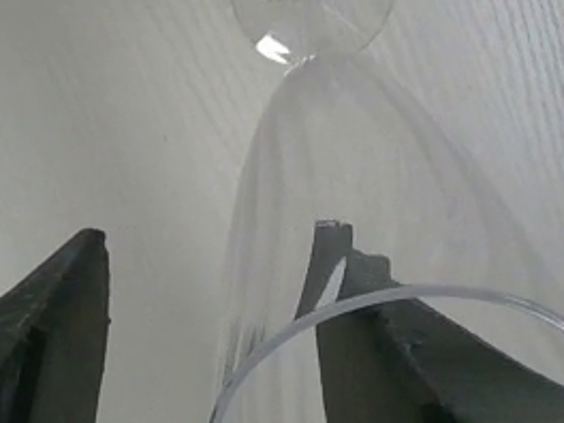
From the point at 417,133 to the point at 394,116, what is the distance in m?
0.01

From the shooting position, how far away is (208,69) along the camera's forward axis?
0.997 ft

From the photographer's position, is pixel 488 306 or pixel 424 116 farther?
pixel 488 306

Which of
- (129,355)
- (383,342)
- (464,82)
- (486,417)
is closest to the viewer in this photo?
(486,417)

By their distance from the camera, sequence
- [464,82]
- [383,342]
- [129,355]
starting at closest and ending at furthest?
[383,342], [464,82], [129,355]

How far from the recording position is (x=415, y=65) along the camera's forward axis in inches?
11.80

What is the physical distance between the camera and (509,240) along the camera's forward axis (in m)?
0.33

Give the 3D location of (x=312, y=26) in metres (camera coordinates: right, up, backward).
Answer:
(0.011, 0.066, -0.296)

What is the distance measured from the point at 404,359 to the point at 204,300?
25.7 cm

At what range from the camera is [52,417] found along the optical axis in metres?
0.10

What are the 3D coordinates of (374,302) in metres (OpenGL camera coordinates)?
(0.012, -0.011, -0.109)

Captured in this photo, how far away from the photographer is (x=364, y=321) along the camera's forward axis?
0.10 m

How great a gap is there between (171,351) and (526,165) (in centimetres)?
16.0

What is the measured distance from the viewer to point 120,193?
326 mm

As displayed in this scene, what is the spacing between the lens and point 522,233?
32.4 centimetres

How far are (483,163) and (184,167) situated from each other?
112 mm

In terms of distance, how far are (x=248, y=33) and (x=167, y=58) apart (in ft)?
0.10

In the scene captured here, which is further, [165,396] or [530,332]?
[165,396]

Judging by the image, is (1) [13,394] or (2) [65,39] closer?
(1) [13,394]

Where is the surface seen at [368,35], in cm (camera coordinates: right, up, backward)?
(3.1, 6.3, -29.6)

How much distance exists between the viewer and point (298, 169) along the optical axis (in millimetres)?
316

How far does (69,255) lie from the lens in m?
0.13

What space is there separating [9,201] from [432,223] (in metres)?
0.17
